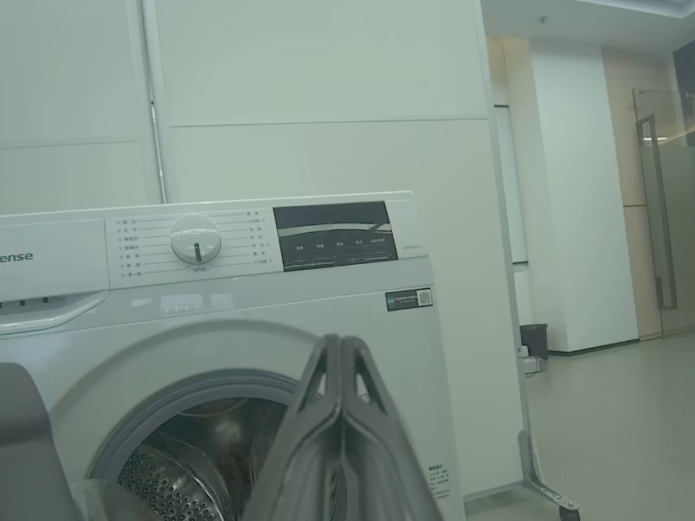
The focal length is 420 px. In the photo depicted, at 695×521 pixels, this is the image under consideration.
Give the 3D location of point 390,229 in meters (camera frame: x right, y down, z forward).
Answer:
(0.051, -0.035, 0.505)

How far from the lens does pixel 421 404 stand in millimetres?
505

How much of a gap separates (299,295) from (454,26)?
0.798 m

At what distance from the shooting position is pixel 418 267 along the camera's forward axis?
19.98 inches

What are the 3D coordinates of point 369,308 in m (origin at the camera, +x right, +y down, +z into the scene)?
(0.025, 0.056, 0.482)

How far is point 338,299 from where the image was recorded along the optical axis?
47.3 cm

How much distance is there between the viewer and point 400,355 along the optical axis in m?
0.492

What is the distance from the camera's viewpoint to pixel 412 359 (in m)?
0.496

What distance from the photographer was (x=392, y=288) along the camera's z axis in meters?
0.493

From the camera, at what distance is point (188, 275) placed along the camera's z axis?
1.402 feet

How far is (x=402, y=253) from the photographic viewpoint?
50.4cm

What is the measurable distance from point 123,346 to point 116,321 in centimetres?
2.6

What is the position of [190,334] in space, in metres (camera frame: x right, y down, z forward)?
(-0.160, 0.076, 0.420)

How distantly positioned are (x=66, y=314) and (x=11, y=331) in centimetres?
4.8

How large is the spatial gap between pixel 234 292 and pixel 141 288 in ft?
0.298

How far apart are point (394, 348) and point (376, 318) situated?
0.042m

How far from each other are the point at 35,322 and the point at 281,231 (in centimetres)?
25.5

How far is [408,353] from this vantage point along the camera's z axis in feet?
1.623
